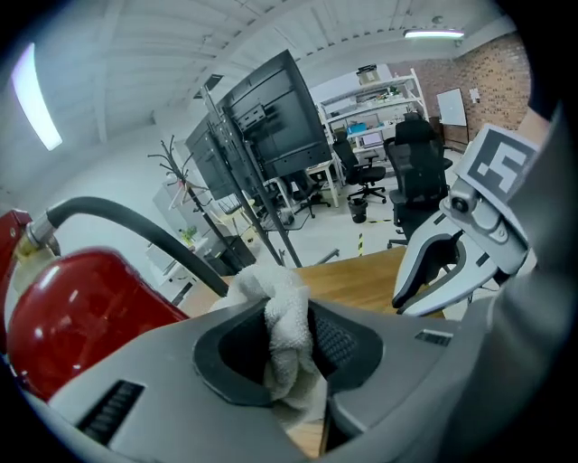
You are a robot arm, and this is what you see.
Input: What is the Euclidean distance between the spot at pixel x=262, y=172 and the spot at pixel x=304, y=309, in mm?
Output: 927
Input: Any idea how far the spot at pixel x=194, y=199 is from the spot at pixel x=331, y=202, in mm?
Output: 2197
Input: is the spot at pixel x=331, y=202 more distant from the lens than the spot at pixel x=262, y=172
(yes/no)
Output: Yes
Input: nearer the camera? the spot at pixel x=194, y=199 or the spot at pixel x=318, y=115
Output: spot at pixel x=318, y=115
